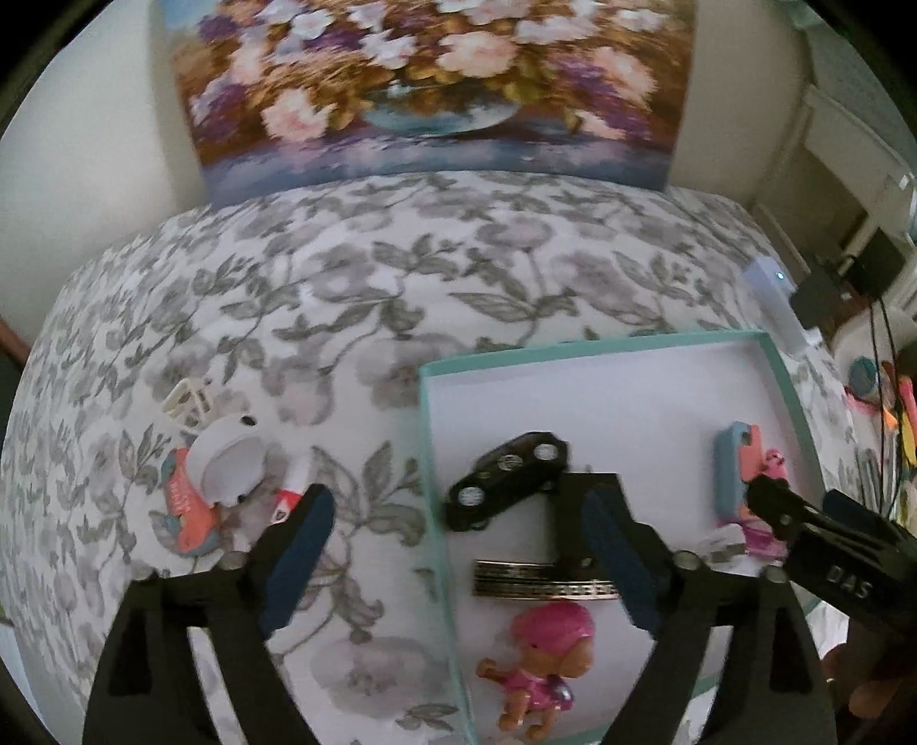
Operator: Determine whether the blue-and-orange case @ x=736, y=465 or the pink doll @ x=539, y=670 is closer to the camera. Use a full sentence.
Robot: Between the blue-and-orange case @ x=736, y=465 and the pink doll @ x=539, y=670, the one closer to the camera is the pink doll.
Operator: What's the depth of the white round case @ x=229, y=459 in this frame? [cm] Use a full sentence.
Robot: The depth of the white round case @ x=229, y=459 is 17 cm.
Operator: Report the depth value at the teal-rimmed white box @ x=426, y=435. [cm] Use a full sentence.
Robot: The depth of the teal-rimmed white box @ x=426, y=435 is 18 cm.
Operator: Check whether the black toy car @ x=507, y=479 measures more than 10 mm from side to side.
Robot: yes
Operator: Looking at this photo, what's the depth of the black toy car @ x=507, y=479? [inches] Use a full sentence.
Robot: The distance from the camera to the black toy car @ x=507, y=479 is 7 in.
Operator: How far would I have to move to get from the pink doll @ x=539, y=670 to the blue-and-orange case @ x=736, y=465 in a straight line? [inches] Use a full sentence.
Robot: Measured in 3D, the distance from the pink doll @ x=539, y=670 to the blue-and-orange case @ x=736, y=465 is 7 in.
